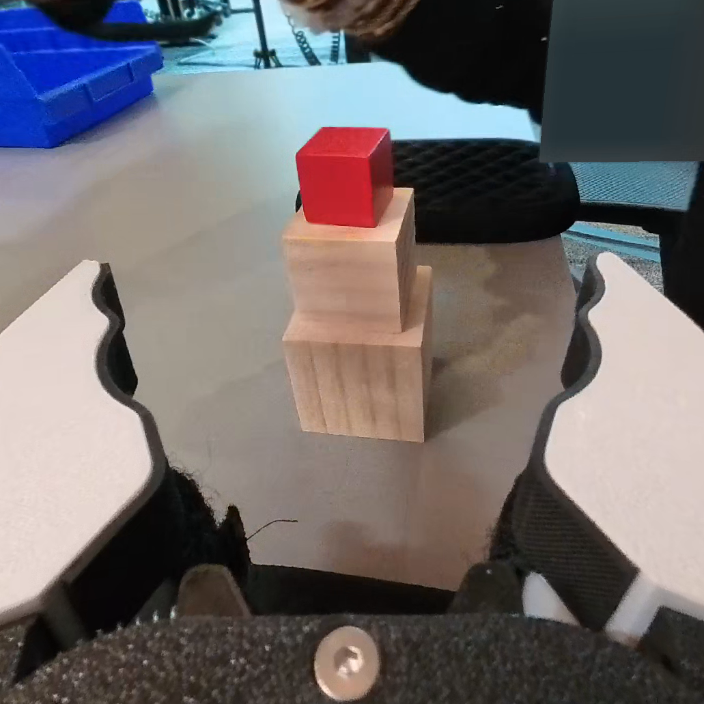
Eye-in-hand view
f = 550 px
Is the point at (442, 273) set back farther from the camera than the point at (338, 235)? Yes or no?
yes
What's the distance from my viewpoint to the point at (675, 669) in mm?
approx. 58 mm
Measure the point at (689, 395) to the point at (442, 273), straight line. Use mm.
approx. 230 mm
